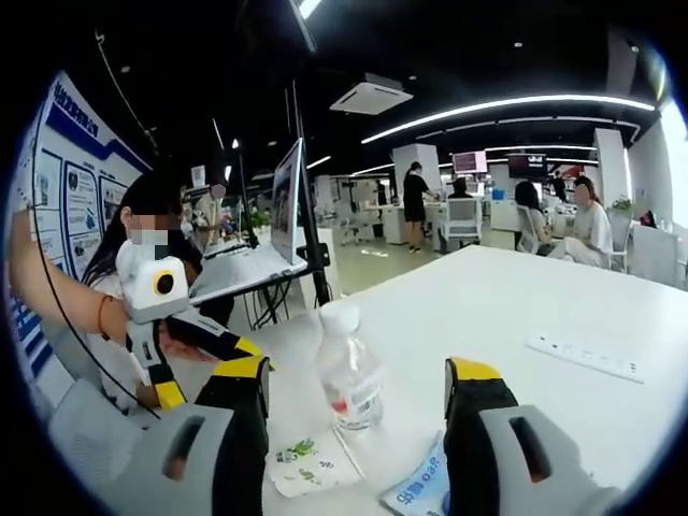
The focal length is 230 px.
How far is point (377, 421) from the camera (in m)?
0.208
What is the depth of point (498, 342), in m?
0.332
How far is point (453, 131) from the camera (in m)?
4.687
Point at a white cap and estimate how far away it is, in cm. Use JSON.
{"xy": [340, 317], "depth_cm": 17.7}
